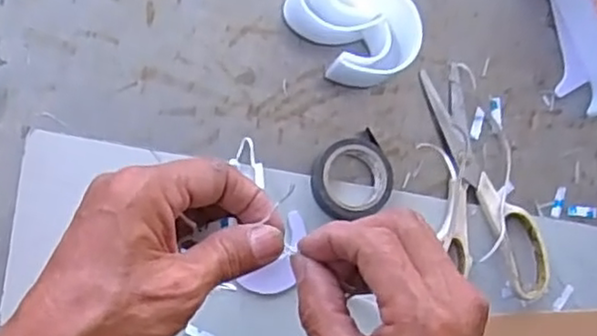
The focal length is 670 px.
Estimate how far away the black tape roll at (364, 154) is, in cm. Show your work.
Edge pixels: (313, 196), (389, 162)
Actual size ≈ 6.1 cm
Apparent size = √((389 − 313)² + (196 − 162)²) = 83 px
Distance from the camera = focal length × actual size ÷ apparent size = 670 × 6.1 ÷ 83 = 49.2 cm
